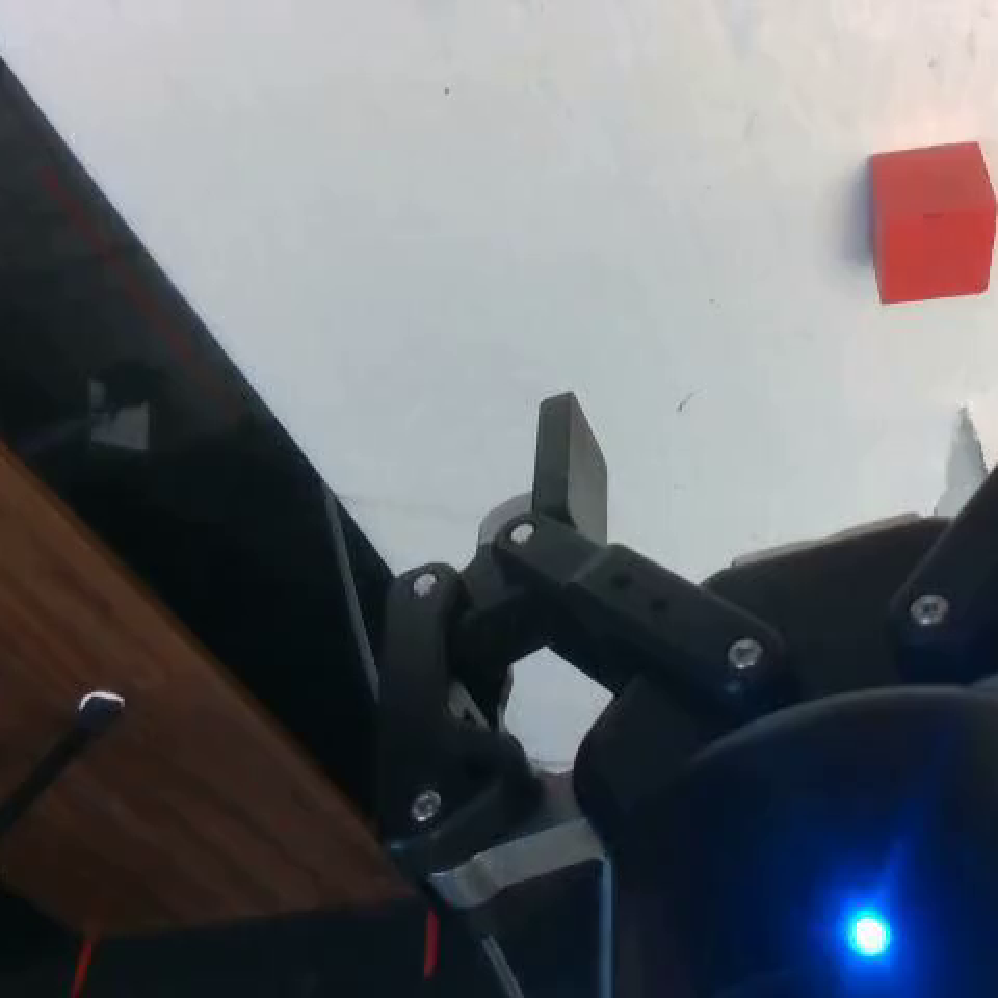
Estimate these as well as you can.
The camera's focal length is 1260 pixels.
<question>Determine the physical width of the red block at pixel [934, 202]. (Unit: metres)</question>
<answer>about 0.051 m</answer>
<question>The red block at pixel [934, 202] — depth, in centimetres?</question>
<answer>about 55.7 cm</answer>
